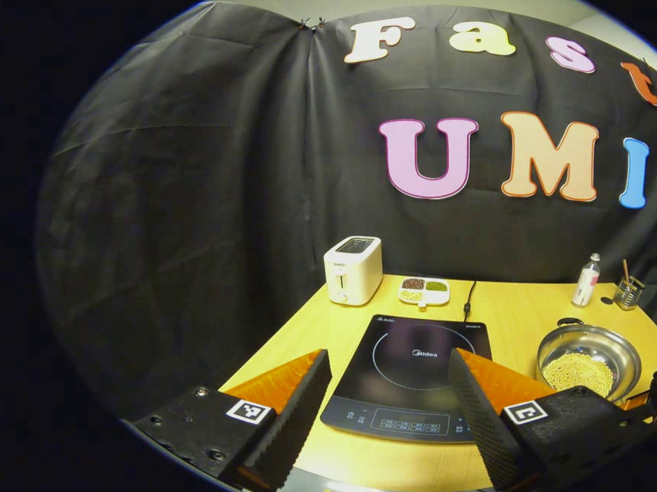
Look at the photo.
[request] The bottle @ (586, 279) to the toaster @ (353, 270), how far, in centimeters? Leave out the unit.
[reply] 66.1
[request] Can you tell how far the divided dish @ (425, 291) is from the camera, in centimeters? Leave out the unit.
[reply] 63.8
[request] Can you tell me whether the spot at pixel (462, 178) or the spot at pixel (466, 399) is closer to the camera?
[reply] spot at pixel (466, 399)
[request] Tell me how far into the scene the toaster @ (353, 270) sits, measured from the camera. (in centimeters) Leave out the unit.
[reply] 58.7
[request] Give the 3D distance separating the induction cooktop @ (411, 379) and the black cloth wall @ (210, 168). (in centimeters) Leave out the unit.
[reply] 70.2
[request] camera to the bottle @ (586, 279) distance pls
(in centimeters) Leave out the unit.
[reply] 36.2
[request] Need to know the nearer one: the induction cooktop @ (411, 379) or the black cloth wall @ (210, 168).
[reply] induction cooktop
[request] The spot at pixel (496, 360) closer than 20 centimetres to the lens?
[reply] No
